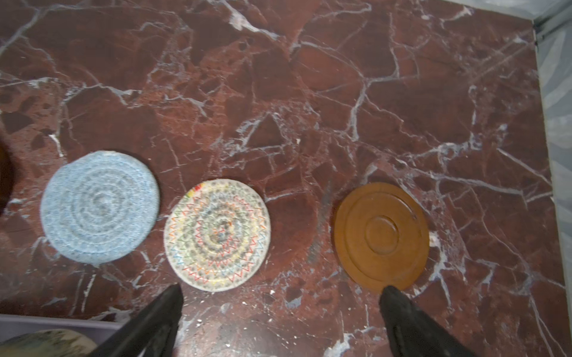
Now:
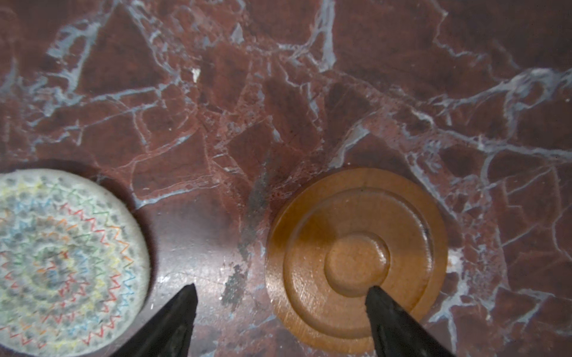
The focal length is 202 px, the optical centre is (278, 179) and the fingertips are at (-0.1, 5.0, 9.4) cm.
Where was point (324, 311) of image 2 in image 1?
[367, 263]
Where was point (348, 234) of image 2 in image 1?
[375, 217]
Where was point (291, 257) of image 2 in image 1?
[346, 229]
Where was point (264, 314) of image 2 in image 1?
[331, 270]
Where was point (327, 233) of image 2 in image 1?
[364, 216]
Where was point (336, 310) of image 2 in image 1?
[374, 263]
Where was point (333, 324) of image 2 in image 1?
[373, 272]
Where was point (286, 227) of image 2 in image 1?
[343, 211]
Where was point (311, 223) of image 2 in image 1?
[355, 210]
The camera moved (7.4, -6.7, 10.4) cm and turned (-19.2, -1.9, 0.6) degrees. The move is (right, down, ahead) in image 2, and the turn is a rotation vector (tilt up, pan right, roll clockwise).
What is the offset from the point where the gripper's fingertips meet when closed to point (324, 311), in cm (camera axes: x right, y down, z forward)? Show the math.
In image 1: (367, 263)
Lens distortion: small
With the camera's turn undone = (367, 263) rotated by (19.2, 1.9, -0.6) degrees = (369, 191)
Shift in y = 191 - 311 = -120 px
Pixels from centre = 191 - 179 = 12 px
Depth = (focal length × move down - pixels from centre × move ahead) / shift = (202 × (-6.7) - 12 × 10.4) / (-120) = (-1353.4 - 124.8) / (-120) = -1478.2 / (-120) = 12.3 cm
Right of the camera ≈ 2.8 cm
Down from the camera ≈ 7.5 cm
From the fingertips = (right, down, depth) - fingertips = (2.8, 7.5, 12.3) - (-0.1, 5.0, 9.4) = (2.9, 2.5, 2.9) cm
Would closing now pinch that exact spot? no
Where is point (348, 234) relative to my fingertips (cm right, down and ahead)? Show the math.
In image 1: (375, 217)
Lens distortion: small
With the camera's turn undone = (375, 217) rotated by (19.2, 1.9, -0.6) degrees = (383, 148)
Shift in y = 148 - 234 = -86 px
Pixels from centre = 148 - 179 = -31 px
Depth = (focal length × move down - pixels from centre × move ahead) / shift = (202 × (-6.7) - (-31) × 10.4) / (-86) = (-1353.4 - (-322.4)) / (-86) = -1031 / (-86) = 12.0 cm
Right of the camera ≈ 4.1 cm
Down from the camera ≈ 3.0 cm
From the fingertips = (right, down, depth) - fingertips = (4.1, 3.0, 12.0) - (-0.1, 5.0, 9.4) = (4.2, -2.0, 2.6) cm
Would closing now pinch that exact spot? no
